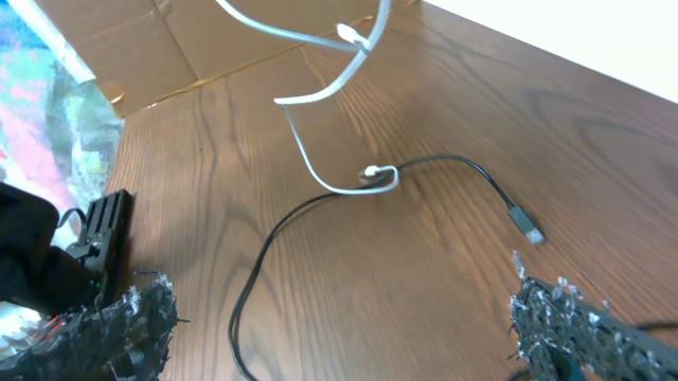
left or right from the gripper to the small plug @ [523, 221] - right
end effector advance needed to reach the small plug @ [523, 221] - 0.231 metres
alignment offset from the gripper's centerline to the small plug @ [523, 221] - right: 0.189 metres, down: 0.104 metres
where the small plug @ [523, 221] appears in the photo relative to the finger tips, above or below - above
